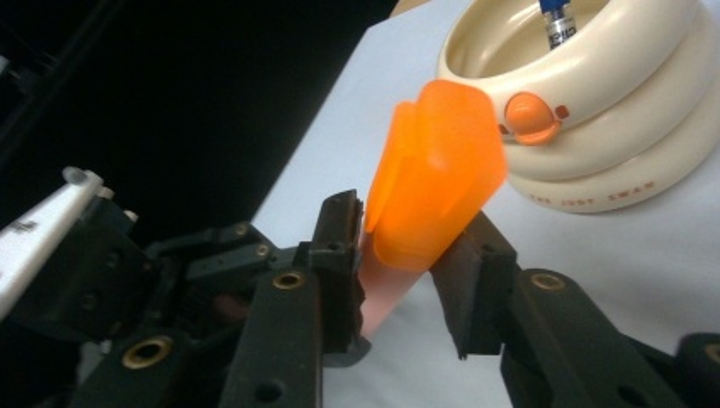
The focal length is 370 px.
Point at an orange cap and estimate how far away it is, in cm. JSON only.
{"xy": [440, 169], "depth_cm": 6.6}
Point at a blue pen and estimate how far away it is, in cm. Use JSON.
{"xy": [556, 29], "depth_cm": 16.5}
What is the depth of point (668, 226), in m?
0.165
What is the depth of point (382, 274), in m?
0.099
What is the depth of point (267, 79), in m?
0.910
